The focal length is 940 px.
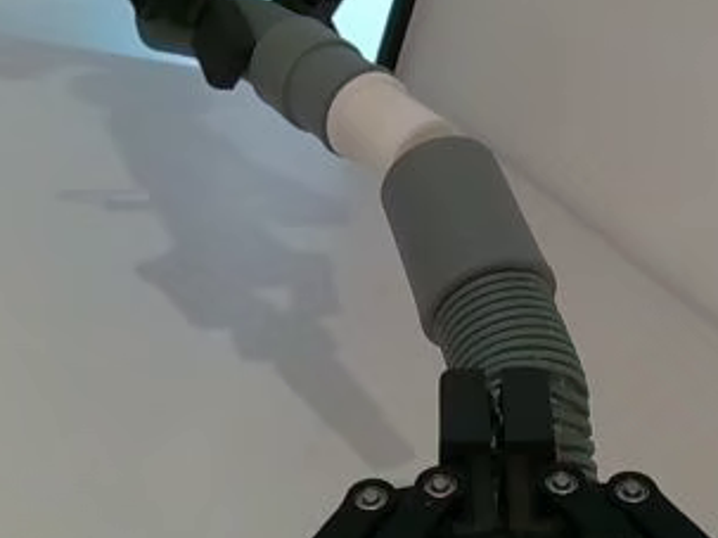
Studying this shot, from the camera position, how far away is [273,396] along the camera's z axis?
39.9 cm

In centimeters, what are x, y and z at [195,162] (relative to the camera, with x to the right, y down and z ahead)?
(-10.8, -7.2, 63.8)

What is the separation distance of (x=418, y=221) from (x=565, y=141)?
25.92 inches

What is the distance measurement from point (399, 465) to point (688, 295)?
370mm

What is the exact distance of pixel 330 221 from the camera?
59.3 centimetres

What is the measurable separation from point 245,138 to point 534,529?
59.0 cm

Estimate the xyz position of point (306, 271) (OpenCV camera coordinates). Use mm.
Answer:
(-28, 1, 521)

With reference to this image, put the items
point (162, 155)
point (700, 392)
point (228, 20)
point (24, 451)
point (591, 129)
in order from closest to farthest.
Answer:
point (228, 20), point (24, 451), point (700, 392), point (162, 155), point (591, 129)

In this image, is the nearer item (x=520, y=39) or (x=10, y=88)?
(x=10, y=88)

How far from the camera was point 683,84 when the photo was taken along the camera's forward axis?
0.679 metres

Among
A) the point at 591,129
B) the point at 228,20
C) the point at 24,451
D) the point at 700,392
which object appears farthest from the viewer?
the point at 591,129

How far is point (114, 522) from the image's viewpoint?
1.017 feet

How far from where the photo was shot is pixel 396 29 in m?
1.205

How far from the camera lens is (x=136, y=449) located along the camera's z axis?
34.8cm

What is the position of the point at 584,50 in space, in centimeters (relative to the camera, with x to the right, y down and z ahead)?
(20.0, -19.4, 80.9)

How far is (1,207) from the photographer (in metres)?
0.508

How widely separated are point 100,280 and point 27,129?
0.667ft

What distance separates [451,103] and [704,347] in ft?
1.850

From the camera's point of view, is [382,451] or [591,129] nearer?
[382,451]

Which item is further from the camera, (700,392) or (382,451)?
(700,392)

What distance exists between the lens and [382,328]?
18.78 inches

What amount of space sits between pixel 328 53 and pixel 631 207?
0.540 metres

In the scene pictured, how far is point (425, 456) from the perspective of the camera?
380mm
